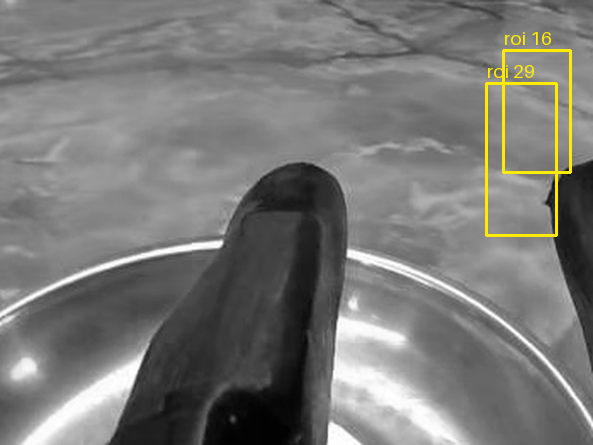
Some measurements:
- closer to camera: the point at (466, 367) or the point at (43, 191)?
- the point at (466, 367)
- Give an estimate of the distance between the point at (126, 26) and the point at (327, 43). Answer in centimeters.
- It comes to 18.5 centimeters.
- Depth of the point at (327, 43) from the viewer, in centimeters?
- Somewhere near 58.1 centimeters.
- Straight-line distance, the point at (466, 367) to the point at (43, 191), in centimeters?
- 24.2 centimeters
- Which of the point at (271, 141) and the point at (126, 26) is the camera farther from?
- The point at (126, 26) lies farther out.
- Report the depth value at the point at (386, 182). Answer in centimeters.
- 36.6 centimeters or so.
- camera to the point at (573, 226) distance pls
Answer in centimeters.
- About 9.2 centimeters from the camera.
